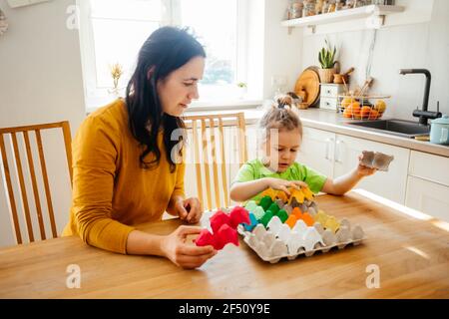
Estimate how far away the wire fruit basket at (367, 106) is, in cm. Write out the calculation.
Endpoints: (339, 106), (386, 107)
Actual size ≈ 31.2 cm
Size in the image = √((386 − 339)² + (107 − 106)²) = 47 px
Focal length ≈ 370 px
Distance = focal length × actual size / size in the image = 370 × 31.2 / 47 = 245.6 cm
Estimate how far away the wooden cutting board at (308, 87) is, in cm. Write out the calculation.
Endpoints: (307, 67), (307, 108)
Actual size ≈ 34.1 cm
Size in the image = 108 − 67 = 41 px
Distance = focal length × actual size / size in the image = 370 × 34.1 / 41 = 307.7 cm
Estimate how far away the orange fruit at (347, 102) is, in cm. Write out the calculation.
Endpoints: (341, 108), (353, 98)
Actual size ≈ 11.1 cm
Size in the image = √((353 − 341)² + (108 − 98)²) = 16 px
Distance = focal length × actual size / size in the image = 370 × 11.1 / 16 = 256.7 cm
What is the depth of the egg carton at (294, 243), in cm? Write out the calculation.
Endpoints: (249, 247), (356, 224)
Actual size ≈ 25.0 cm
Size in the image = √((356 − 249)² + (247 − 224)²) = 109 px
Distance = focal length × actual size / size in the image = 370 × 25.0 / 109 = 84.9 cm
